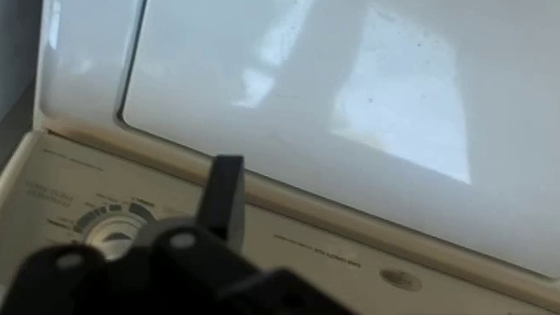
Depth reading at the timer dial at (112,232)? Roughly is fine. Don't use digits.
six hundred twenty millimetres
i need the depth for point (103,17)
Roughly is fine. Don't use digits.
five hundred forty-three millimetres
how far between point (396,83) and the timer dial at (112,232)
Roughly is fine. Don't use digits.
three hundred six millimetres
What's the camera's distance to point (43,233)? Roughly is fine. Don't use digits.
six hundred two millimetres
